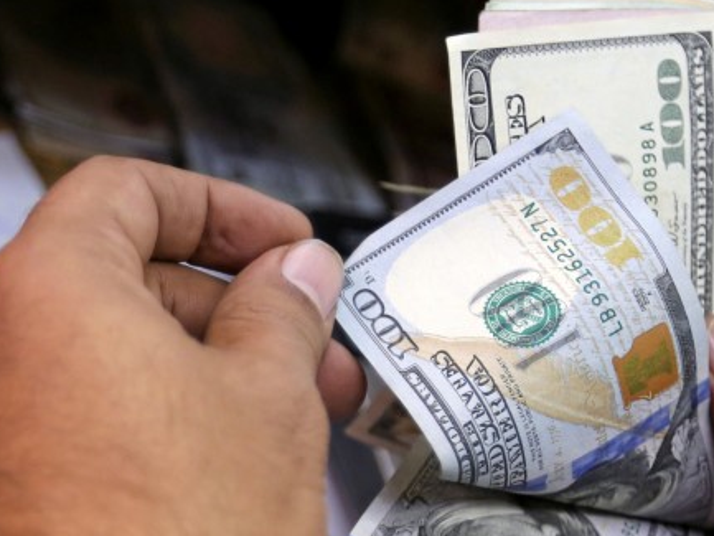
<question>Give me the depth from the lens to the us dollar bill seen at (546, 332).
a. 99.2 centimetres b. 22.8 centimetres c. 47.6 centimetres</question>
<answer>c. 47.6 centimetres</answer>
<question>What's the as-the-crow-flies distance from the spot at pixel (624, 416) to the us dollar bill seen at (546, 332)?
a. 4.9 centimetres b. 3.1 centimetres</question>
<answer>b. 3.1 centimetres</answer>
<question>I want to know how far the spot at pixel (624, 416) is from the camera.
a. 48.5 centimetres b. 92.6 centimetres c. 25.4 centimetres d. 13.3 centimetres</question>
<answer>a. 48.5 centimetres</answer>
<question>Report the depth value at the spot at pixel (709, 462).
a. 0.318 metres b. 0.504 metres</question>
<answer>b. 0.504 metres</answer>
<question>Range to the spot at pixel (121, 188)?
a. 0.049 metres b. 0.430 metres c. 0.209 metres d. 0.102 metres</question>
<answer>b. 0.430 metres</answer>
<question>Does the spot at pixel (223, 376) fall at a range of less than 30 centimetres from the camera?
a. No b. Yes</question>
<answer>a. No</answer>
